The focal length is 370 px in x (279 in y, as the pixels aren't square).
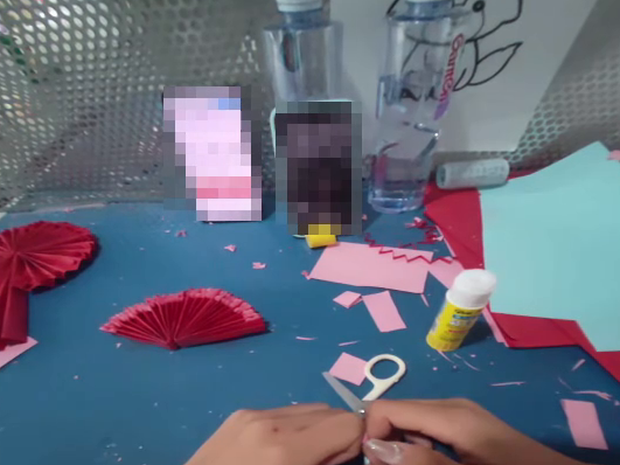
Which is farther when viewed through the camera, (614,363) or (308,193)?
(308,193)

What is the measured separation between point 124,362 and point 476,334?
282mm

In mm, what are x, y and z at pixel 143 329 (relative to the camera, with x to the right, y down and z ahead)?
(-137, 103, 281)

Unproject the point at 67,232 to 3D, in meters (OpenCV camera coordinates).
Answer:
(-0.275, 0.000, 0.425)

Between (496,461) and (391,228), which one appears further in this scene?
(391,228)

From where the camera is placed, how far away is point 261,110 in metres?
0.40

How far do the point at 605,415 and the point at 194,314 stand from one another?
1.007 feet

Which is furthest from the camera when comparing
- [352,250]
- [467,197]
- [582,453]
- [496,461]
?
[467,197]

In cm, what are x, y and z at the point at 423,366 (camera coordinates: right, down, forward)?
(8.5, 12.9, 24.9)

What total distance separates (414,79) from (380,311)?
0.28 m

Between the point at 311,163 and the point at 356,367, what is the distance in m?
0.26

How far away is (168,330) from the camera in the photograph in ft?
0.91

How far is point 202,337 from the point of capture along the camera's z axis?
27.8 centimetres

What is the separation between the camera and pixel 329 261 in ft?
1.20

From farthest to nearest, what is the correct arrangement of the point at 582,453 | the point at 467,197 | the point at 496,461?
the point at 467,197 > the point at 582,453 > the point at 496,461

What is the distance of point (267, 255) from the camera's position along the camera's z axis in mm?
382

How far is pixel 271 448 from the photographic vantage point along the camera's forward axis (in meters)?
0.14

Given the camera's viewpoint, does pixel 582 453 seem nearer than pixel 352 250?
Yes

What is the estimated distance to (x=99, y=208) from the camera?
0.50m

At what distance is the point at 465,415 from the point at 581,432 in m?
0.11

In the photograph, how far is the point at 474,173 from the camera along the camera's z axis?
451mm

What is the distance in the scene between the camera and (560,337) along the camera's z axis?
10.25 inches

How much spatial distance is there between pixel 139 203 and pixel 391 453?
1.589ft
